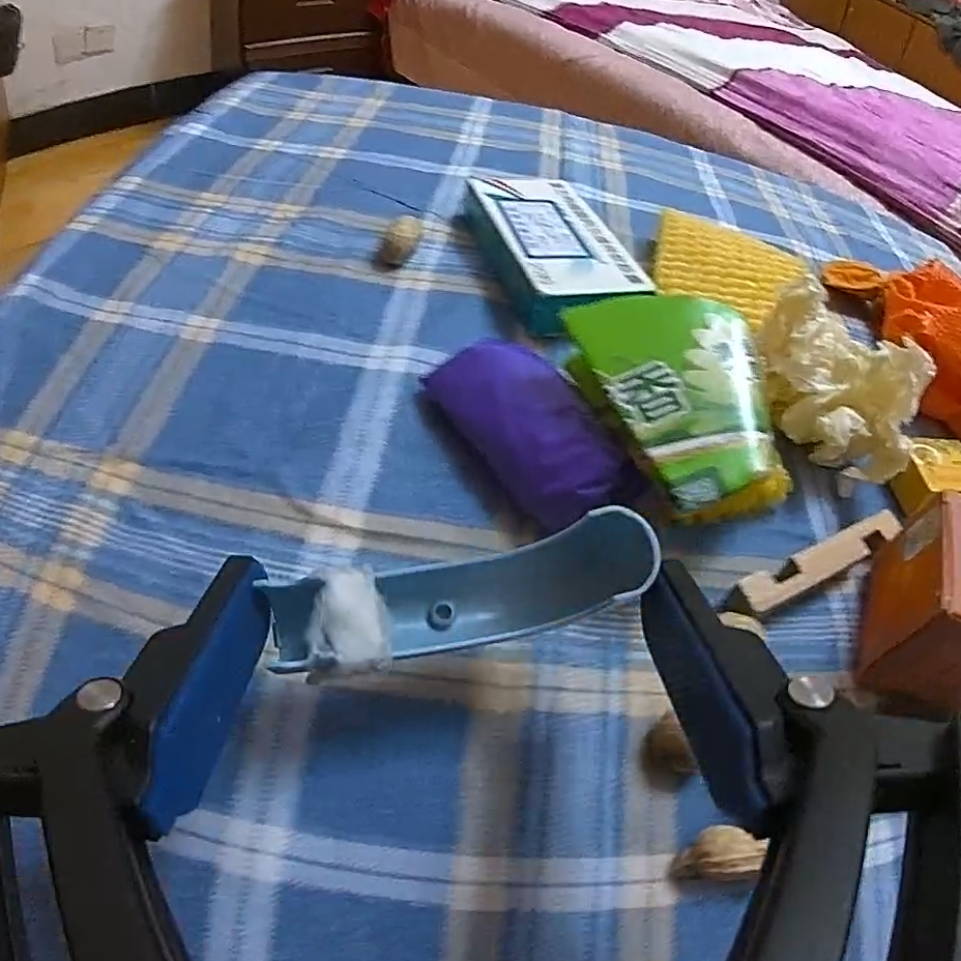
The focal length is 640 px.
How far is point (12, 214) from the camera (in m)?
1.25
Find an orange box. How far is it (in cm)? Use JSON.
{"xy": [960, 623], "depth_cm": 11.3}
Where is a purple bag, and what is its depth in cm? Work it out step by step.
Location: (511, 404)
Opposite edges: (490, 471), (579, 397)
Size in pixels = √((579 − 490)² + (471 − 397)²) = 116 px
True size ≈ 3.1 cm
Depth = focal length × true size / size in pixels = 640 × 3.1 / 116 = 17.1 cm
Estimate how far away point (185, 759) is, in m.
0.07
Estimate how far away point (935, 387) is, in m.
0.22
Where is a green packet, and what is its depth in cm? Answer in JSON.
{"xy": [672, 367], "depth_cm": 15.8}
